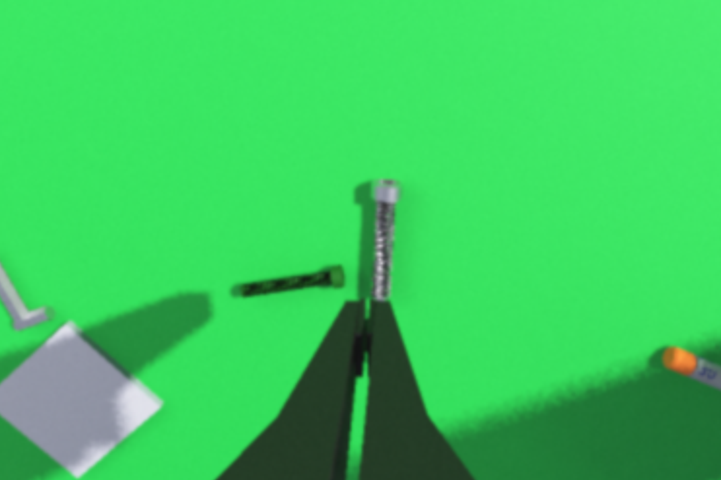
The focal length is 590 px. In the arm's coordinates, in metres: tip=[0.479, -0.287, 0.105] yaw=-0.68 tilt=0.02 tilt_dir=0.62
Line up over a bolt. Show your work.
Bolt: pixel (383, 234)
Spot straight below the gripper: (378, 216)
Gap right in the image: about 0.002 m
Gap up in the image: about -0.005 m
Image right, in the arm's axes = (cos(yaw), sin(yaw)) = (cos(-0.68), sin(-0.68)) = (0.778, -0.629)
Image up, in the arm's axes = (-sin(yaw), cos(yaw)) = (0.629, 0.778)
Move = gap right * image right + gap up * image up = 0.002 * (0.778, -0.629) + (-0.005) * (0.629, 0.778) = (-0.002, -0.005) m
New position = tip + move = (0.479, -0.287) + (-0.002, -0.005) = (0.477, -0.292) m
Length of the move = sqrt((-0.002)^2 + (-0.005)^2) = 0.005 m
Lined up to begin with (within 0.02 m)? 0.005 < 0.02, so yes
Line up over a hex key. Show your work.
Hex key: pixel (12, 294)
Spot straight below the gripper: (378, 216)
Gap right in the image: about -0.146 m
Gap up in the image: about -0.031 m
Image right, in the arm's axes = (cos(yaw), sin(yaw)) = (cos(-0.68), sin(-0.68)) = (0.778, -0.629)
Image up, in the arm's axes = (-sin(yaw), cos(yaw)) = (0.629, 0.778)
Move = gap right * image right + gap up * image up = -0.146 * (0.778, -0.629) + (-0.031) * (0.629, 0.778) = (-0.133, 0.068) m
New position = tip + move = (0.479, -0.287) + (-0.133, 0.068) = (0.346, -0.219) m
Length of the move = sqrt((-0.133)^2 + 0.068^2) = 0.149 m
Lined up to begin with (within 0.02 m)? 0.149 >= 0.02, so no
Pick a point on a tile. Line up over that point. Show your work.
Tile: pixel (72, 399)
Spot straight below the gripper: (378, 216)
Gap right in the image: about -0.129 m
Gap up in the image: about -0.079 m
Image right, in the arm's axes = (cos(yaw), sin(yaw)) = (cos(-0.68), sin(-0.68)) = (0.778, -0.629)
Image up, in the arm's axes = (-sin(yaw), cos(yaw)) = (0.629, 0.778)
Move = gap right * image right + gap up * image up = -0.129 * (0.778, -0.629) + (-0.079) * (0.629, 0.778) = (-0.150, 0.020) m
New position = tip + move = (0.479, -0.287) + (-0.150, 0.020) = (0.329, -0.267) m
Length of the move = sqrt((-0.150)^2 + 0.020^2) = 0.151 m
Lined up to begin with (within 0.02 m)? 0.151 >= 0.02, so no
